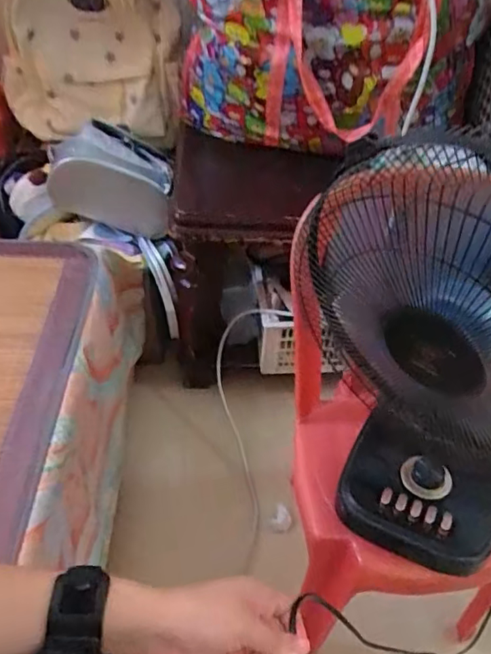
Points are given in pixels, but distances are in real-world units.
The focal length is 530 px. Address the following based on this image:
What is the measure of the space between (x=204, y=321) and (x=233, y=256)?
6.05 inches

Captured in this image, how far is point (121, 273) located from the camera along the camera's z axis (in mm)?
985

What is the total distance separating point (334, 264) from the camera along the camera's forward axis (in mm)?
563

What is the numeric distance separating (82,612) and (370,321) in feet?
1.324

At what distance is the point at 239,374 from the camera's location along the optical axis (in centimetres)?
111.7

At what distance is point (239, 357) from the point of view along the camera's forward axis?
1.106 meters

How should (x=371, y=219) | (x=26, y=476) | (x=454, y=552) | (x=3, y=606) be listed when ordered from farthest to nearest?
(x=26, y=476), (x=454, y=552), (x=371, y=219), (x=3, y=606)

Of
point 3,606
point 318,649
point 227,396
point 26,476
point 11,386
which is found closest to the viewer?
point 3,606

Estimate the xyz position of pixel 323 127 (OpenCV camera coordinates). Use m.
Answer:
(0.136, -0.340, 0.930)

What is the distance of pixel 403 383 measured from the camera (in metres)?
0.626

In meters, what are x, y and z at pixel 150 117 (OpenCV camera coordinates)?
(-0.188, -0.418, 1.117)

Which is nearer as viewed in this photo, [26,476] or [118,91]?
[26,476]

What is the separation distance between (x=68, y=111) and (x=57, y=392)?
64.5 cm

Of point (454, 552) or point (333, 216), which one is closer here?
point (333, 216)

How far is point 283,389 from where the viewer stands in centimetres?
110.4

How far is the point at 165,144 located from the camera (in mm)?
1142

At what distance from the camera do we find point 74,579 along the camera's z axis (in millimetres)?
368

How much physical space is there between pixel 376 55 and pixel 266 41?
174 millimetres

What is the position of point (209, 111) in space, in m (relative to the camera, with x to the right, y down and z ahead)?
(-0.063, -0.395, 1.020)

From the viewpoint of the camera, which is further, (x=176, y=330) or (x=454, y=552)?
(x=176, y=330)

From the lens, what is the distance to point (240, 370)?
3.661ft

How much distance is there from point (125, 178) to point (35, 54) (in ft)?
0.862

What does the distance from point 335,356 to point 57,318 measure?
16.19 inches
